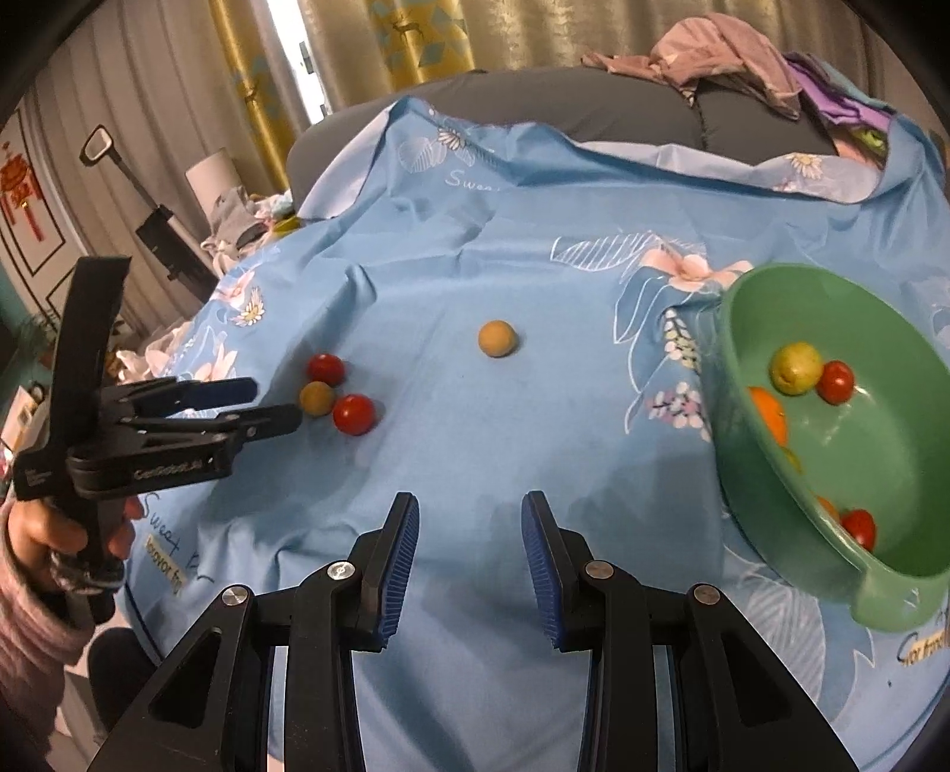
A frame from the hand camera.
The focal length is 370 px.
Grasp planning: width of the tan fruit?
2.8 cm.

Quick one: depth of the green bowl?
16.8 cm.

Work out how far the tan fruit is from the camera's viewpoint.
24.4 cm.

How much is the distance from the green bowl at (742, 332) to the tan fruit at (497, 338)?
15.9 cm.

